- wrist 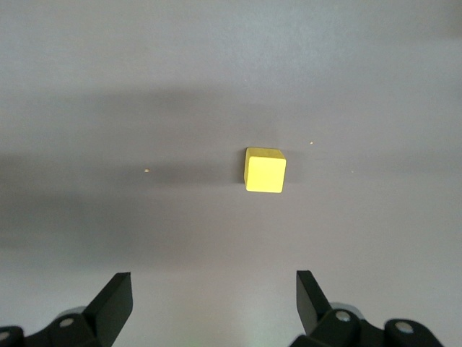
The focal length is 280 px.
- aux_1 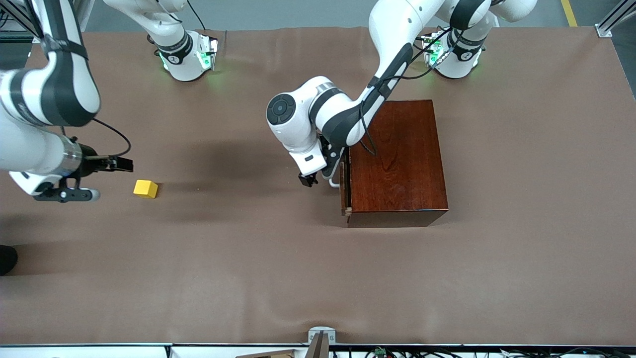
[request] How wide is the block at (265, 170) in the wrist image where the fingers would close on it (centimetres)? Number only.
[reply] 5.6
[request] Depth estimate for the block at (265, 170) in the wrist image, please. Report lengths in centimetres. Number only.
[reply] 38.0
